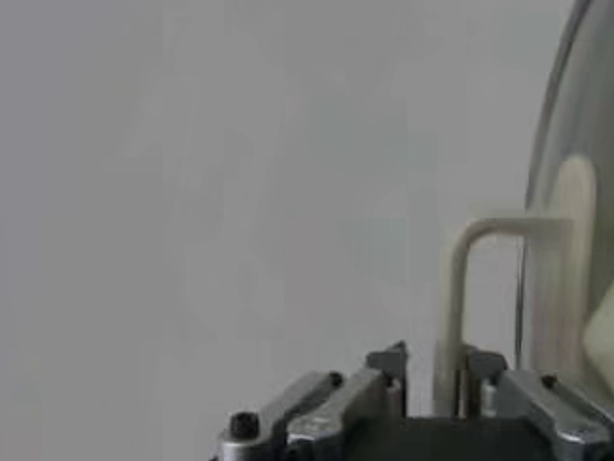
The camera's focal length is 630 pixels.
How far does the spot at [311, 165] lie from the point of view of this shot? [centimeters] around 52.0 cm
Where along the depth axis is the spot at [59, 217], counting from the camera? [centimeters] around 54.8 cm
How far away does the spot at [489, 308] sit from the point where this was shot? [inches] around 20.1 in
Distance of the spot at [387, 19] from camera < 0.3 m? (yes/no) no
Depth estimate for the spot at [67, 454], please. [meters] around 0.558 m
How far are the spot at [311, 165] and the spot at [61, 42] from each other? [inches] around 8.9 in
